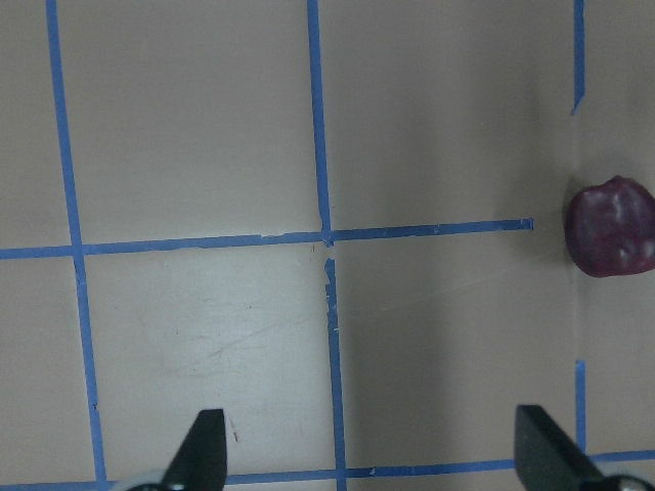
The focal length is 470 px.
Is the maroon apple right of the gripper or left of it?
right
wrist cam says up or down from the gripper axis for the maroon apple?
up
